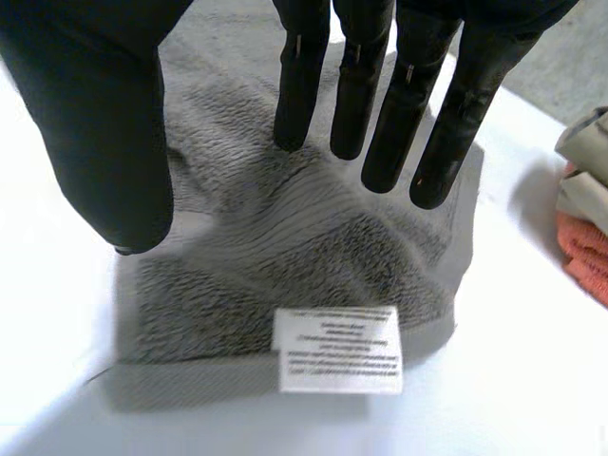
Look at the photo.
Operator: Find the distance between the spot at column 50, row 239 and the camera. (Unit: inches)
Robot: 6.1 inches
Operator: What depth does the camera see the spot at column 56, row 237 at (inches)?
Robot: 6.1 inches
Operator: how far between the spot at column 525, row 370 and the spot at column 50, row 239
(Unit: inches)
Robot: 9.7 inches
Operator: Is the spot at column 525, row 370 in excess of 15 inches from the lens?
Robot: Nope
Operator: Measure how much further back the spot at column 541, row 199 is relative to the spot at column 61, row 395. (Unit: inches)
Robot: 9.2 inches
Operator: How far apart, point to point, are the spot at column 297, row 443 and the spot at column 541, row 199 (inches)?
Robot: 13.1 inches
